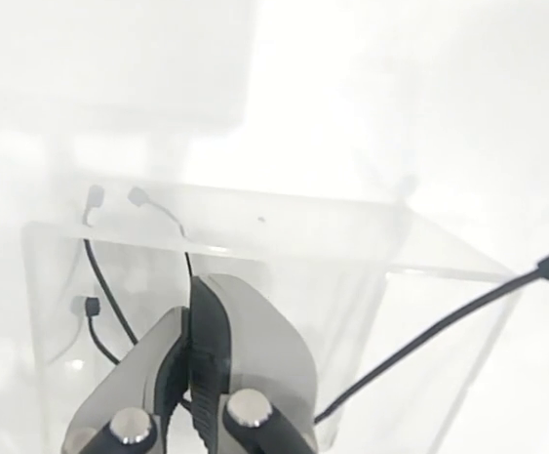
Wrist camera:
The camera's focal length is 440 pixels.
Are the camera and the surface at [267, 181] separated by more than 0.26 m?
no
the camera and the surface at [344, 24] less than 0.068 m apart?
no
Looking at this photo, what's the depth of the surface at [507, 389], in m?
0.150 m
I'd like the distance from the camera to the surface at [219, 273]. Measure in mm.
121 mm
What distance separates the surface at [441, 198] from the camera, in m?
0.126 m
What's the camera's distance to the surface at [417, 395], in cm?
14.6 cm
